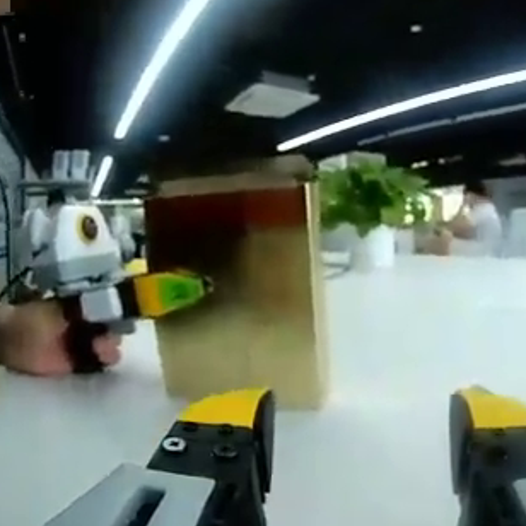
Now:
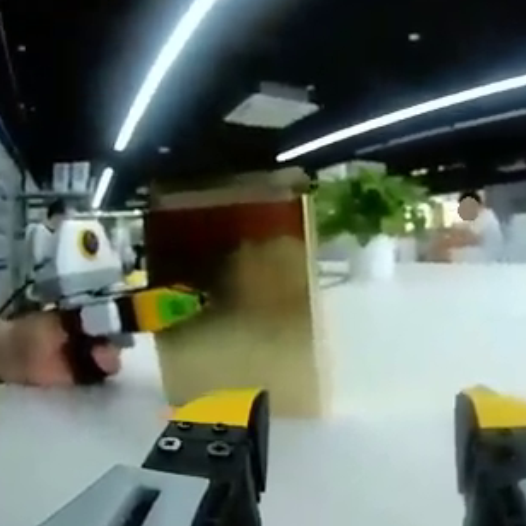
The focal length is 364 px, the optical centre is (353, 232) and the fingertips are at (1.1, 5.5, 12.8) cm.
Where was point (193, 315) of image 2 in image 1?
[196, 300]
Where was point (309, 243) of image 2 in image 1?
[312, 232]
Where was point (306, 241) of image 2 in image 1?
[309, 231]
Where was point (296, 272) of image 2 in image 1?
[298, 261]
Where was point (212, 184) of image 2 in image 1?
[214, 172]
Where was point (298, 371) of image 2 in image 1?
[299, 362]
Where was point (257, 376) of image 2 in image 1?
[258, 366]
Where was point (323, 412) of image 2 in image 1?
[323, 402]
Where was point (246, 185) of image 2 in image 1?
[249, 173]
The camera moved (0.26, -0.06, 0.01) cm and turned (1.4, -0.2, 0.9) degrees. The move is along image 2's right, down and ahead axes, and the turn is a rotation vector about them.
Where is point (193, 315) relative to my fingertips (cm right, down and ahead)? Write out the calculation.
Match in image 1: (196, 300)
Lens distortion: too large to triangulate
Depth by eye ≈ 21.4 cm
Right of the camera ≈ -10.3 cm
Down from the camera ≈ 5.3 cm
Offset = (right, down, depth) - fingertips = (-10.3, 5.3, 21.4) - (1.1, 5.5, 12.8) = (-11.4, -0.2, 8.6) cm
Between the fingers? no
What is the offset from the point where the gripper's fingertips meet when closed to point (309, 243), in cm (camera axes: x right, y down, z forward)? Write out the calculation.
Match in image 1: (312, 232)
Lens distortion: small
Without the rotation = (312, 232) rotated by (-1.4, 0.2, -0.9) degrees = (313, 242)
Disparity in x = 313 - 309 = 4 px, too small to triangulate
Depth by eye ≈ 20.3 cm
Right of the camera = (x - centre x) × depth / focal length = (309 - 353) × 20.3 / 364 = -2.5 cm
Down from the camera = (y - centre y) × depth / focal length = (243 - 232) × 20.3 / 364 = 0.6 cm
Offset = (right, down, depth) - fingertips = (-2.5, 0.6, 20.3) - (1.1, 5.5, 12.8) = (-3.6, -4.9, 7.5) cm
Between the fingers? no
